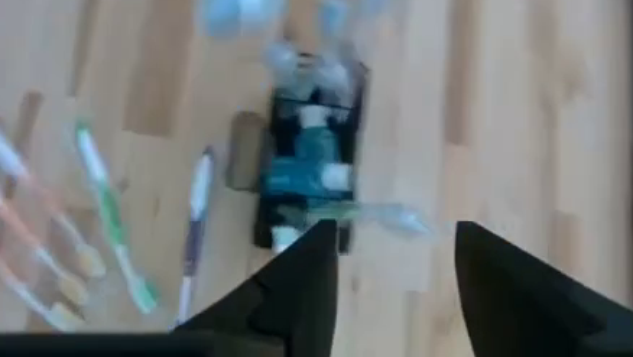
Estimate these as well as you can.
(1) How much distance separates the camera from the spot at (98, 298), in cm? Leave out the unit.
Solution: 42.7
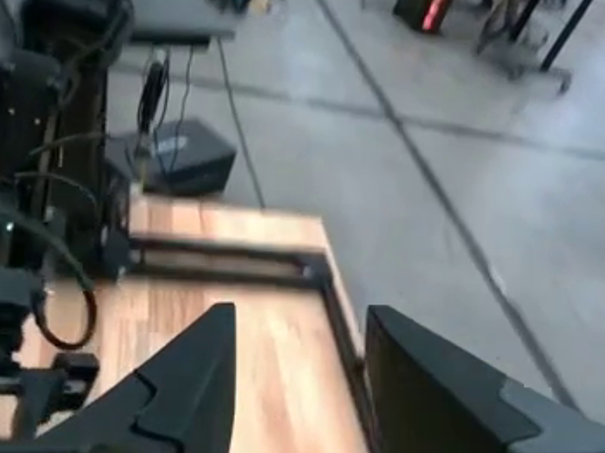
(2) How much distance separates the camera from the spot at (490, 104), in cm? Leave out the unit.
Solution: 441.6
